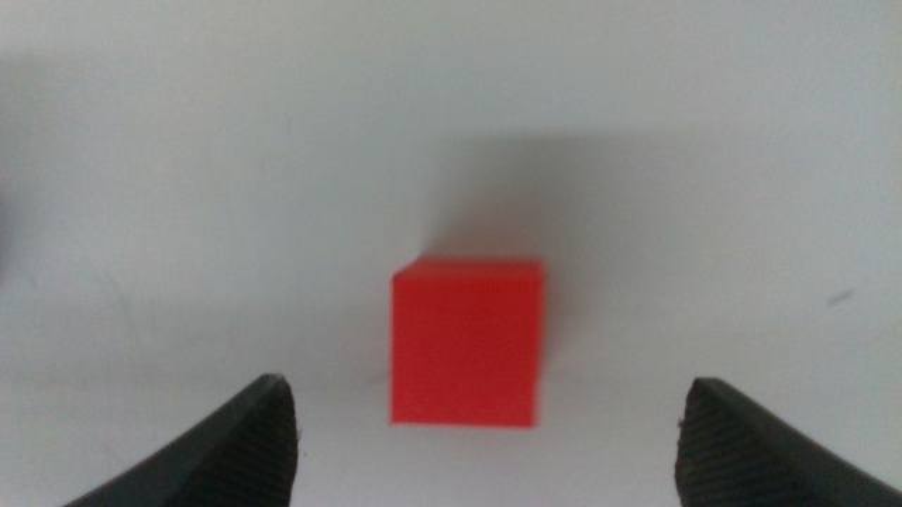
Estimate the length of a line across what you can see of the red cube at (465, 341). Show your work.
Real span ~ 4.3 cm
Opposite edges: (392, 341), (540, 343)
Span in the image = sqrt((540 - 392)**2 + (343 - 341)**2) = 148 px
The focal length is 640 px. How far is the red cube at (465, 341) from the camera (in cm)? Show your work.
Depth = focal length * real span / span in the image = 640 * 4.3 / 148 = 18.6 cm
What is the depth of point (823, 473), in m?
0.084
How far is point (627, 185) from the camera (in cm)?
24.0
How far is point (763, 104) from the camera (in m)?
0.233
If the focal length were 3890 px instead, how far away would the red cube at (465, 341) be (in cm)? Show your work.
Depth = focal length * real span / span in the image = 3890 * 4.3 / 148 = 113.0 cm
